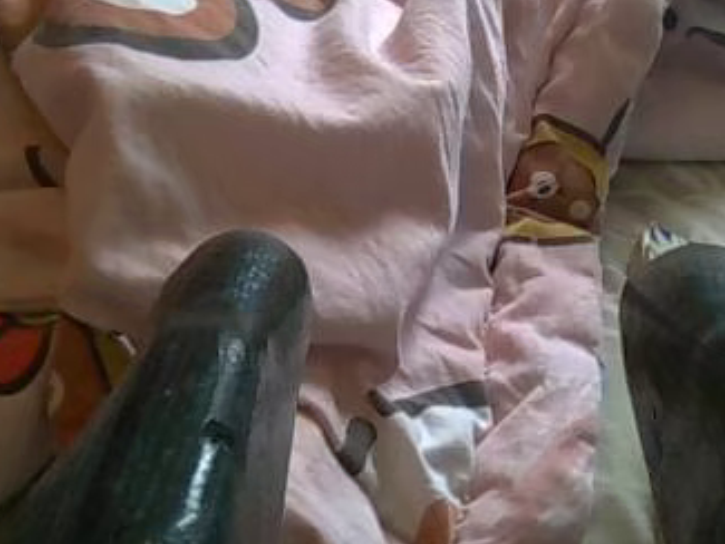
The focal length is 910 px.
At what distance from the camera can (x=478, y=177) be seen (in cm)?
37.0

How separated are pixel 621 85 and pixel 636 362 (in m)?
0.321

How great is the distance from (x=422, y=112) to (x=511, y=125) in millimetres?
86

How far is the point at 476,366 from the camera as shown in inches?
12.99

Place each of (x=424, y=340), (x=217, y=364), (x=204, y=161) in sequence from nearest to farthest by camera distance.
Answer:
1. (x=217, y=364)
2. (x=204, y=161)
3. (x=424, y=340)

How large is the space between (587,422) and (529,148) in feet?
0.437

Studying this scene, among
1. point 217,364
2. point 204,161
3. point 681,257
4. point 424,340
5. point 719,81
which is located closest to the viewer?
point 217,364

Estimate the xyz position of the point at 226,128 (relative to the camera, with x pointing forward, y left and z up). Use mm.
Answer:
(287, 43, 46)

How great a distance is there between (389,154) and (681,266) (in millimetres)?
220

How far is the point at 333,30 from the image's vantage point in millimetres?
352

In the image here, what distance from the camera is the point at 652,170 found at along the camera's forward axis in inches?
17.71

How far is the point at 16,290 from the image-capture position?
0.963 feet

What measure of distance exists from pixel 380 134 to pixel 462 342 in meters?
0.086

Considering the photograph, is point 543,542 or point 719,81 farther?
point 719,81

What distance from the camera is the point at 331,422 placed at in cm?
27.9

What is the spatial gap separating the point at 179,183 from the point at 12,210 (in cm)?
7.1

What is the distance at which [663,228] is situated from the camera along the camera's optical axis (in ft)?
1.354

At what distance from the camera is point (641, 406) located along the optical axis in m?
0.099

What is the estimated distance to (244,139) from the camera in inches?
11.36

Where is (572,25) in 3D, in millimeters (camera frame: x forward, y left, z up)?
(403, -96, 113)

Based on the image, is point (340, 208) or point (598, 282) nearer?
point (340, 208)

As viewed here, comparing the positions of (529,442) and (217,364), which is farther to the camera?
(529,442)

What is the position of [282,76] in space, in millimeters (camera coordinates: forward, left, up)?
(312, 28, 68)
